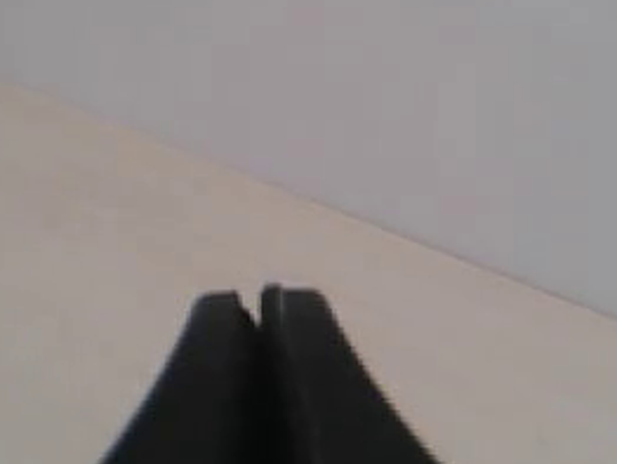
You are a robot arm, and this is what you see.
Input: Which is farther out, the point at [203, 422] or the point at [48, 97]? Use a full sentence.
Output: Between the point at [48, 97] and the point at [203, 422], the one that lies farther from the camera is the point at [48, 97].
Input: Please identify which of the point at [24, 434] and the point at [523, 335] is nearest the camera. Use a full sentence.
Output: In the depth comparison of the point at [24, 434] and the point at [523, 335], the closer one is the point at [24, 434].
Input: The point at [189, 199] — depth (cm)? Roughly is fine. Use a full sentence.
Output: In camera coordinates, the point at [189, 199] has a depth of 70 centimetres.
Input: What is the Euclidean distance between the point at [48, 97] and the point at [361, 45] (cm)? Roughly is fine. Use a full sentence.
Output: The actual distance between the point at [48, 97] and the point at [361, 45] is close to 22 centimetres.
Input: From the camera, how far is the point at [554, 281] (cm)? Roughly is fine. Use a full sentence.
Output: The point at [554, 281] appears at a camera distance of 73 centimetres.
